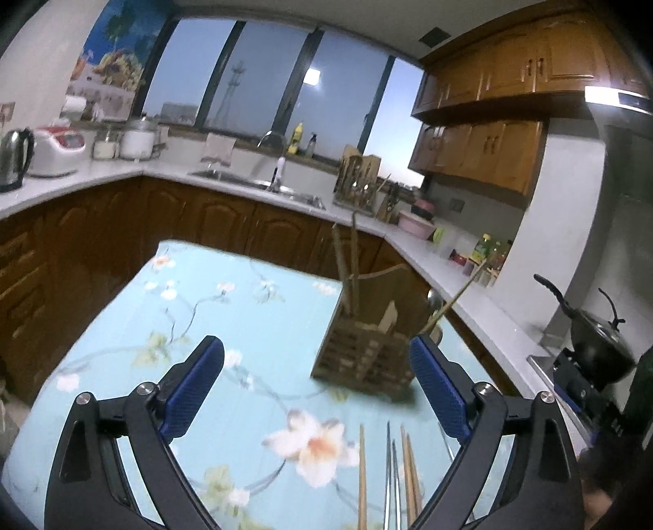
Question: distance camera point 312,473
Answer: 8.0 inches.

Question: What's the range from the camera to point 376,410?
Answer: 12.4 inches.

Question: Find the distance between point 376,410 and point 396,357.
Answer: 3.5 inches.

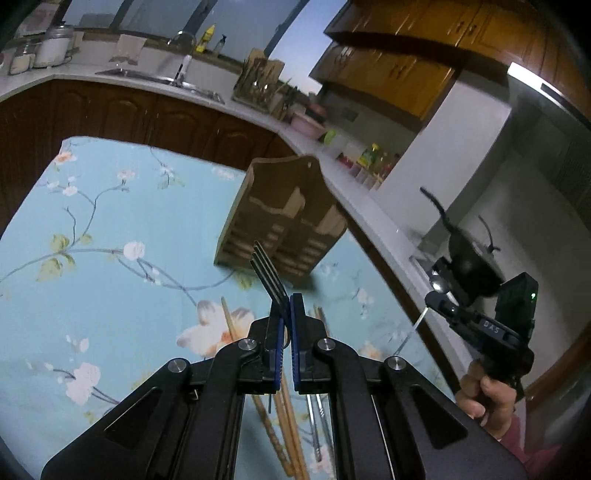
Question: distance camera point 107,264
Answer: 8.4 inches.

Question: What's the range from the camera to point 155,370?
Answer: 6.6 inches.

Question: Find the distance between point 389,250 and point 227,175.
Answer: 19.0 inches.

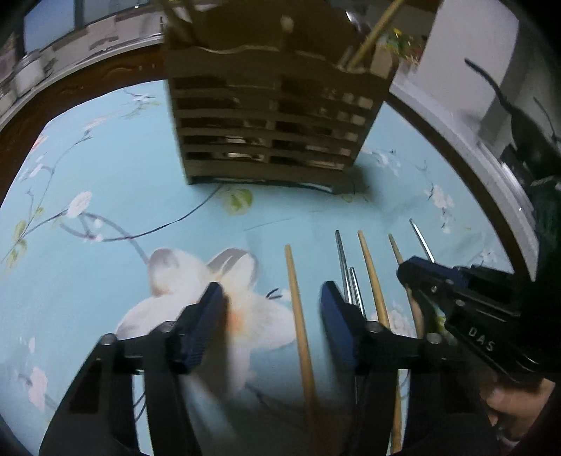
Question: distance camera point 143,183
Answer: 6.8 inches.

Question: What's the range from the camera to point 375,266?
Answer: 6.2 inches.

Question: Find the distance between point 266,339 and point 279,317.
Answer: 0.7 inches.

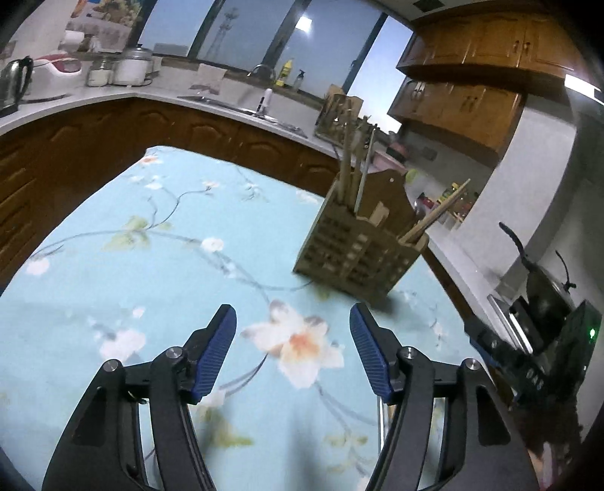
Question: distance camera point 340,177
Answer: 10.1 inches.

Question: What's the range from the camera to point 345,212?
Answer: 10.8 inches.

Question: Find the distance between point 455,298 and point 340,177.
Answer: 20.2 inches.

